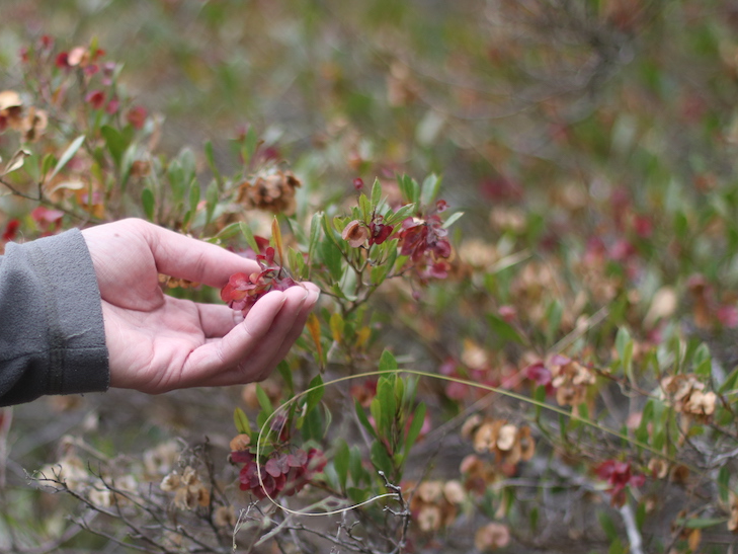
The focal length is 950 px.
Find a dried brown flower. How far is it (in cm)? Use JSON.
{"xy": [270, 192], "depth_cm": 75.4}
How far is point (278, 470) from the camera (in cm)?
68.0
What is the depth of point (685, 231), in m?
1.007
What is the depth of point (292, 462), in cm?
68.3
